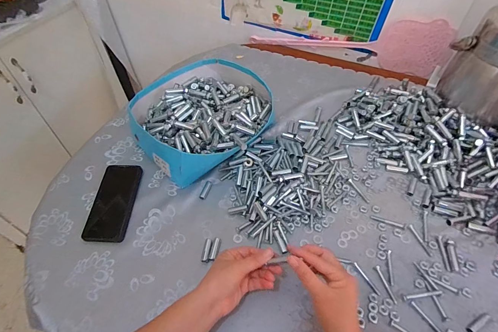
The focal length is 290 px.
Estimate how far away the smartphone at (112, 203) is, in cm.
56.3
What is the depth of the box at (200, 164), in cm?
63.9
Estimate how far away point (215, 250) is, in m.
0.486
